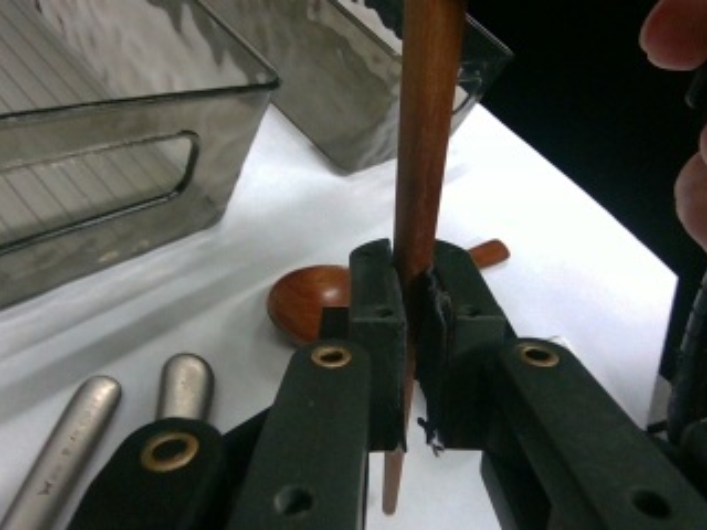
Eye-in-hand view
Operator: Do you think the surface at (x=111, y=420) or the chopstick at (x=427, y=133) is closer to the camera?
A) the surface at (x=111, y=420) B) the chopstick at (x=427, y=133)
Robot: B)
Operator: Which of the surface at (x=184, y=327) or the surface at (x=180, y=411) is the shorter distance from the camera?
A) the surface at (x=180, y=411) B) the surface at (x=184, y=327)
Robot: A)
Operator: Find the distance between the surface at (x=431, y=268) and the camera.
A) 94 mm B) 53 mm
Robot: A)
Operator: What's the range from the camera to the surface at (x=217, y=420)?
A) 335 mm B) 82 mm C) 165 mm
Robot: C)
